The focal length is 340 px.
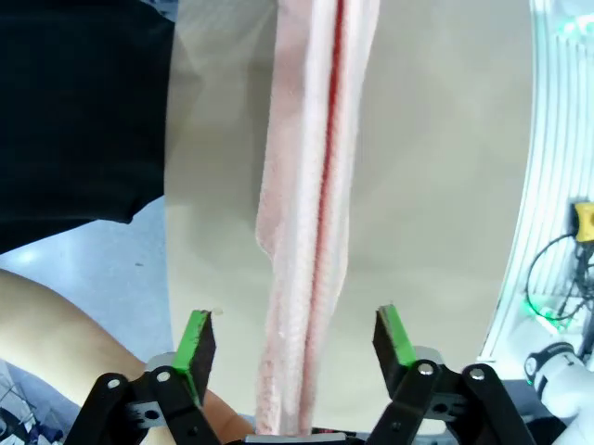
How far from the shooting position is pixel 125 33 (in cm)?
40.3

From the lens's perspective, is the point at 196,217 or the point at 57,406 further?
the point at 57,406

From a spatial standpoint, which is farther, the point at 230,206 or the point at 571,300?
the point at 571,300

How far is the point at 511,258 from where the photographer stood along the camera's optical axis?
621 mm

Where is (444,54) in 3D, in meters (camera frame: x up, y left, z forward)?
(0.263, -0.224, 0.429)

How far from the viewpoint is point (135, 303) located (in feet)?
5.610

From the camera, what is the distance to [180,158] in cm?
53.4

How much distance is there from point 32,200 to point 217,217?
29.7 centimetres

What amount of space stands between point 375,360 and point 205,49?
0.613 meters

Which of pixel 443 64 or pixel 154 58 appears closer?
pixel 443 64

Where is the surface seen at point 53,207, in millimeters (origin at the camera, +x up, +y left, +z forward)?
(28, 327, 371)

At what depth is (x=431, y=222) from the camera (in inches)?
19.51

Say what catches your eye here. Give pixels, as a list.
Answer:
- towel (316,185)

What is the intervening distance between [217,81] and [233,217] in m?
0.224

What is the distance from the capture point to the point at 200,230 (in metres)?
0.559

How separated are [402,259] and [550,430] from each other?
2.133 metres

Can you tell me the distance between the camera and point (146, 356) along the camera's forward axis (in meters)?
1.803

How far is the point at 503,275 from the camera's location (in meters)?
0.496
